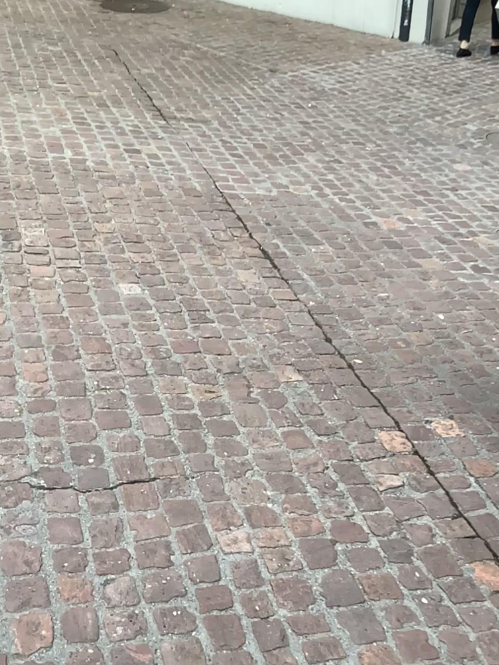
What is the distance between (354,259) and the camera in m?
3.75

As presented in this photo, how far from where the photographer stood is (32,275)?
3.13 m

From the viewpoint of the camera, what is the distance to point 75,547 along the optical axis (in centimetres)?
195

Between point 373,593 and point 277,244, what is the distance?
82.2 inches

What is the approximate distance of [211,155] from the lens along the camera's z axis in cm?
472

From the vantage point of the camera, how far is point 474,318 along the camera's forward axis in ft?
11.1

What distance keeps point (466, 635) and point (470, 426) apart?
0.90 meters

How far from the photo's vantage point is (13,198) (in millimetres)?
3748

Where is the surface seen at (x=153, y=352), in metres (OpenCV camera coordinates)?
(-0.32, 0.07, 2.78)

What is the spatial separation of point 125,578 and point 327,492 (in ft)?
2.13

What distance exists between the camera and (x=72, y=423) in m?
2.37

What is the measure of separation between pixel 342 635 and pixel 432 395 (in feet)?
3.78

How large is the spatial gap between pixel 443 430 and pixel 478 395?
0.28 metres

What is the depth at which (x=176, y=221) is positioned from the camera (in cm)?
382

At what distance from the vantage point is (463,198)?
4657 millimetres

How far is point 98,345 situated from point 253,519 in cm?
92

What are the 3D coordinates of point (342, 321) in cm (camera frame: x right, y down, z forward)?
(36, -4, 320)

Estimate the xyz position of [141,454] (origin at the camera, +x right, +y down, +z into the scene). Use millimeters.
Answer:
(-302, 340, 2297)
